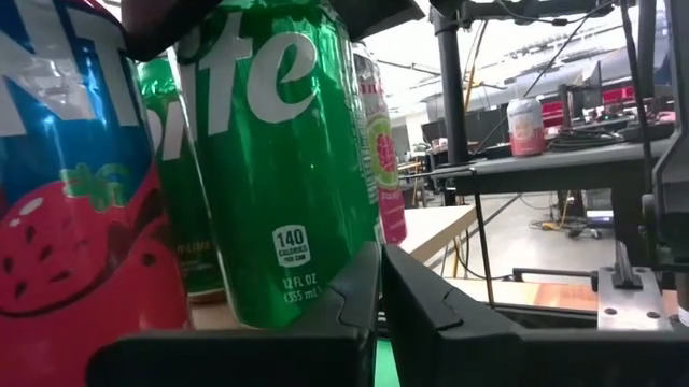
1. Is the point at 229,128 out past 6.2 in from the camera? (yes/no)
No.
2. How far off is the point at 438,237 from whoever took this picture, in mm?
Approximately 233 mm.
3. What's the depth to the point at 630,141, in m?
Approximately 0.608 m.
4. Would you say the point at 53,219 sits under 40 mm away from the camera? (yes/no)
No.
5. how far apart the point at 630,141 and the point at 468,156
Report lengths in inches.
Approximately 12.2 in.
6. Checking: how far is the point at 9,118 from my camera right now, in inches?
Approximately 2.8 in.
